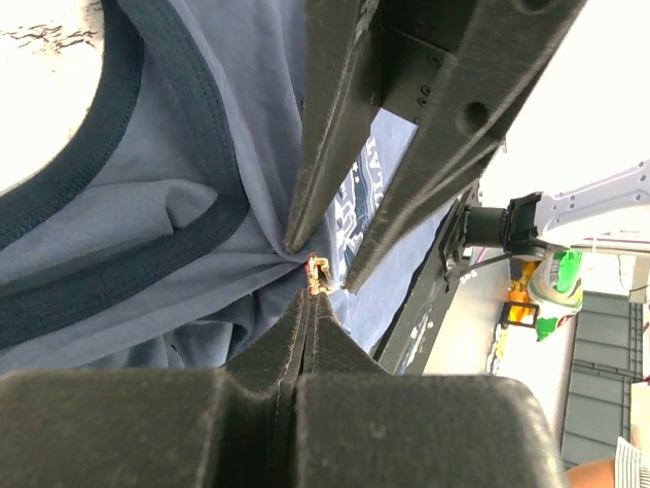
> Distance of pixel column 384, row 58 from the lens (cm)? Just the number.
14.8
> Of pixel column 188, row 97 and pixel column 455, row 323, is the latter farther from the camera? Reply YES or NO.
YES
> camera distance: pixel column 634, row 132 less than pixel column 55, row 154? Reply YES or NO.
NO
> I'm trying to tell which is farther from the camera, pixel column 388, row 126 or pixel column 63, row 325.
pixel column 388, row 126
> Based on this photo, what's the distance between pixel column 63, row 325 and pixel column 455, row 323 (cm)? Just the number.
61.2
> distance from pixel column 384, row 58 to pixel column 55, row 154 (cm)? Just the number.
13.5
